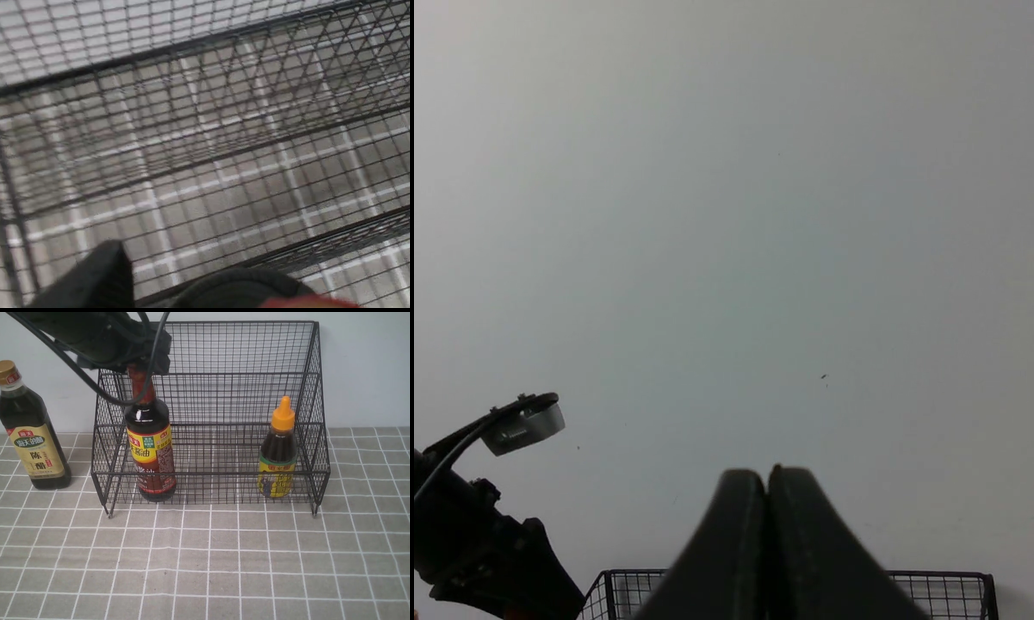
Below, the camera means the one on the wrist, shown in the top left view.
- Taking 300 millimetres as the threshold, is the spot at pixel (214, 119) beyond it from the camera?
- Yes.
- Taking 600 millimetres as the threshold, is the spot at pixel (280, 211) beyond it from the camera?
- No.
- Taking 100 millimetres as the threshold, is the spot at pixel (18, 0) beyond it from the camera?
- Yes.
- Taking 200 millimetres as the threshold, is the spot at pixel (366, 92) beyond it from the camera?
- Yes.
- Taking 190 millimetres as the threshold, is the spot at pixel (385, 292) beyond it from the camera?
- Yes.
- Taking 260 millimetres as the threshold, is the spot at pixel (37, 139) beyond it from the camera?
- Yes.
